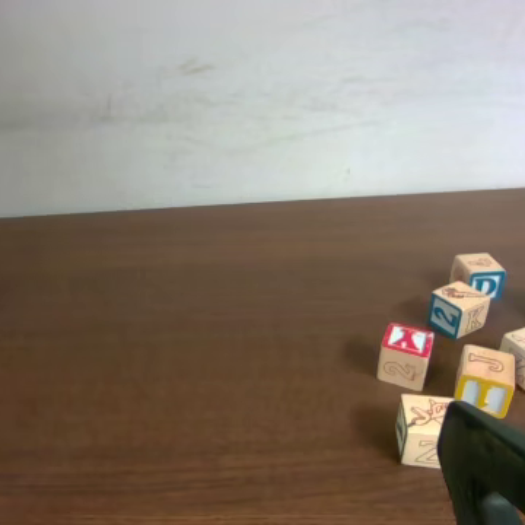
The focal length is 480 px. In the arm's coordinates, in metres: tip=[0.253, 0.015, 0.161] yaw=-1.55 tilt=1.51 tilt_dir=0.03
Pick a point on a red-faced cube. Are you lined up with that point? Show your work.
Red-faced cube: pixel (409, 341)
Where the gripper would land if it went straight down: below the image
Offset right in the image ≈ 0.126 m
Offset up in the image ≈ 0.191 m
Image right, in the arm's axes = (cos(yaw), sin(yaw)) = (cos(-1.55), sin(-1.55)) = (0.021, -1.000)
Image up, in the arm's axes = (-sin(yaw), cos(yaw)) = (1.000, 0.021)
Move = offset right · image right + offset up · image up = 0.126 · (0.021, -1.000) + 0.191 · (1.000, 0.021) = (0.194, -0.122) m
Goal = tip + move = (0.253, 0.015) + (0.194, -0.122) = (0.447, -0.107) m
Length of the move = √(0.194² + (-0.122)²) = 0.229 m
Lined up (within 0.02 m)? 0.229 ≥ 0.02, so no
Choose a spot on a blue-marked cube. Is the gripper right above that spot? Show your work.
Blue-marked cube: pixel (477, 269)
Where the gripper would land if it went straight down: below the image
Offset right in the image ≈ 0.214 m
Offset up in the image ≈ 0.278 m
Image right, in the arm's axes = (cos(yaw), sin(yaw)) = (cos(-1.55), sin(-1.55)) = (0.021, -1.000)
Image up, in the arm's axes = (-sin(yaw), cos(yaw)) = (1.000, 0.021)
Move = offset right · image right + offset up · image up = 0.214 · (0.021, -1.000) + 0.278 · (1.000, 0.021) = (0.282, -0.208) m
Goal = tip + move = (0.253, 0.015) + (0.282, -0.208) = (0.535, -0.193) m
Length of the move = √(0.282² + (-0.208)²) = 0.350 m
Lined up (within 0.02 m)? 0.350 ≥ 0.02, so no
